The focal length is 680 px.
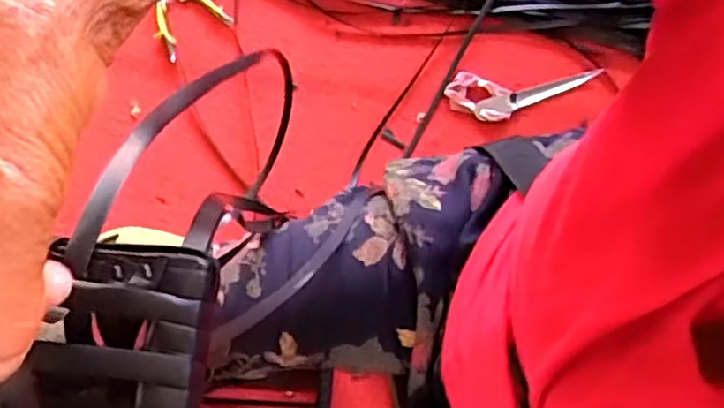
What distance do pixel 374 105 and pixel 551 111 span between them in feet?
0.795

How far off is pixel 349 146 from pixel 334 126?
1.36 inches

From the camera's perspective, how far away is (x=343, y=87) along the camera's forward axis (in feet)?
3.182

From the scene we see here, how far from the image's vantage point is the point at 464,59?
3.142 ft

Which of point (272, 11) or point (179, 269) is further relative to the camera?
point (272, 11)

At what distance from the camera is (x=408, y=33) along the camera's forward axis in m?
0.967

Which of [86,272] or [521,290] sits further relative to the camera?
[521,290]

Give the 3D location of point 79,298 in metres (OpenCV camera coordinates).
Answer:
(-0.087, 0.029, 0.210)

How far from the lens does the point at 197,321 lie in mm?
214

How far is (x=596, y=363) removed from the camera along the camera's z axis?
31.8 centimetres

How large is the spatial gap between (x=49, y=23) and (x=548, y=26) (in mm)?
897

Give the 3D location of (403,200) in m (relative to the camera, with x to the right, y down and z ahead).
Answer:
(0.030, -0.003, 0.492)

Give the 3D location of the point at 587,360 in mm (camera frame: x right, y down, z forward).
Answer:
(106, 74, 322)

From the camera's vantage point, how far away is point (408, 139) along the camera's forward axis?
933 millimetres

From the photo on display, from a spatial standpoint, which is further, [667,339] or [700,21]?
[667,339]

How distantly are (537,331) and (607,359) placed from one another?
2.02 inches

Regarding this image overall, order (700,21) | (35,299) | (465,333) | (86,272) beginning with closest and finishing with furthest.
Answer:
(35,299) → (86,272) → (700,21) → (465,333)

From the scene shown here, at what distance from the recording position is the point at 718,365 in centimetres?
26.7

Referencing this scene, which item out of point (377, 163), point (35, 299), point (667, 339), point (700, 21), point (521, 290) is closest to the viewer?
point (35, 299)

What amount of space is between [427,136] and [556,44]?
0.762 ft

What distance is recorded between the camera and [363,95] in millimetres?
970

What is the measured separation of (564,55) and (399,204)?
0.581 metres

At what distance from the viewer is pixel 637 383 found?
29.9 cm
